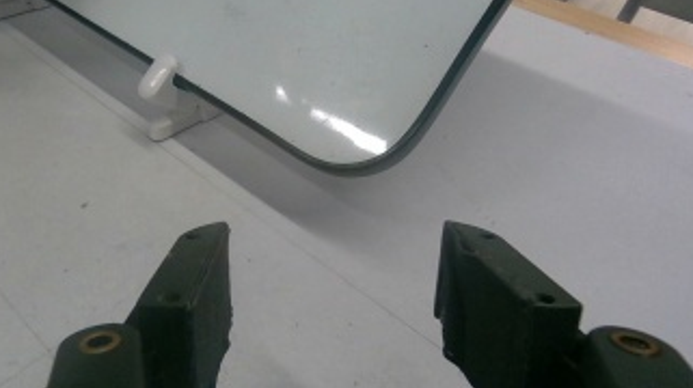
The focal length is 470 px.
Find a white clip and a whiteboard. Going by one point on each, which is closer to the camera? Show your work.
White clip: pixel (191, 111), depth ≈ 23.1 cm
Whiteboard: pixel (329, 54), depth ≈ 18.4 cm
Compare the depths: 18.4 < 23.1
Closer: whiteboard
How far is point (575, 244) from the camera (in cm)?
20.3
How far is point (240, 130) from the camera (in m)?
0.240
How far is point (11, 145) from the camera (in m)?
0.222
